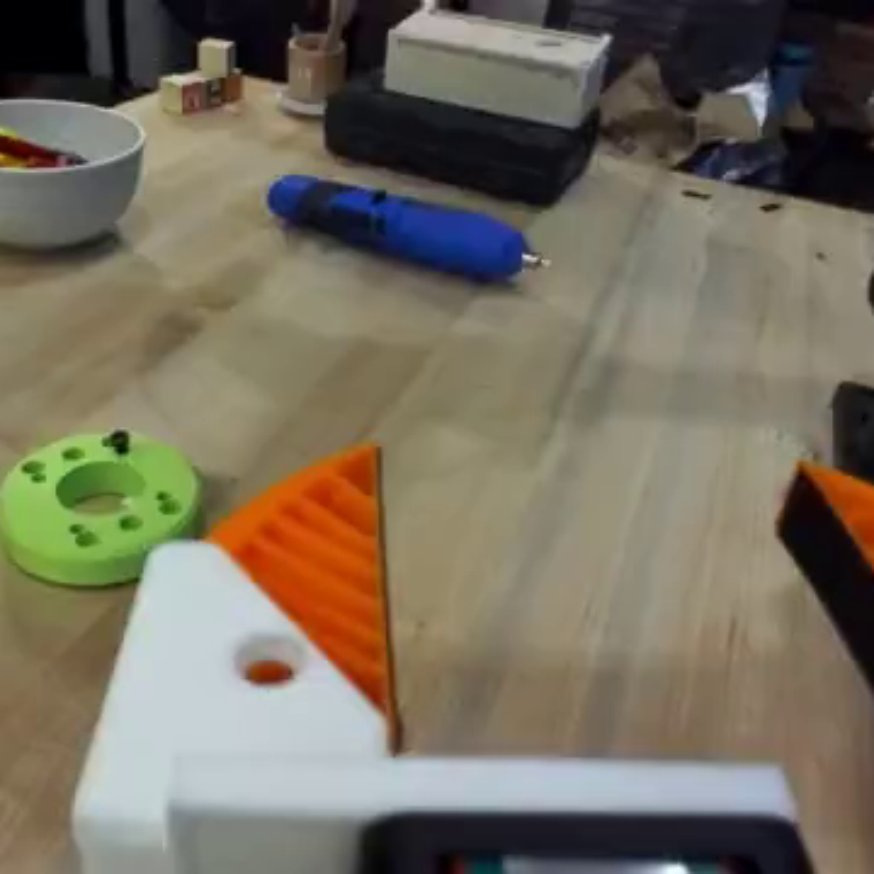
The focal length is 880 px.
Question: For a 80 millimeters opening, is the blue screwdriver at (399, 231) narrow enough?
Answer: yes

Question: Can you estimate how long the blue screwdriver at (399, 231) is?
Answer: The longest visible dimension of the blue screwdriver at (399, 231) is 217 millimeters.

Question: Which is closer: the blue screwdriver at (399, 231), the black case at (457, 134)?
Answer: Looking at the blue screwdriver at (399, 231) and the black case at (457, 134), the camera sits closer to the blue screwdriver.

Question: How much is the distance from the black case at (457, 134) to the blue screwdriver at (399, 231)?
Answer: Between the black case at (457, 134) and the blue screwdriver at (399, 231), the distance is 186 millimeters.

